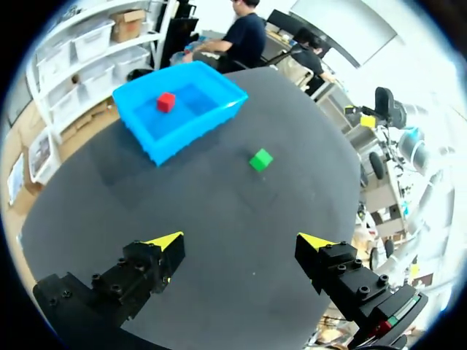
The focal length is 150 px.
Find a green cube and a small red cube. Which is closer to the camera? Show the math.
Green cube: at (261, 160), depth ≈ 29.4 cm
Small red cube: at (166, 101), depth ≈ 25.1 cm
Comparison: 25.1 < 29.4
Closer to the camera: small red cube
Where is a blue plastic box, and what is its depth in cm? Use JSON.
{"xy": [209, 100], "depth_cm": 33.9}
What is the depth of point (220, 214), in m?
0.248
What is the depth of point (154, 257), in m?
0.064
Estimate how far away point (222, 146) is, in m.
0.304
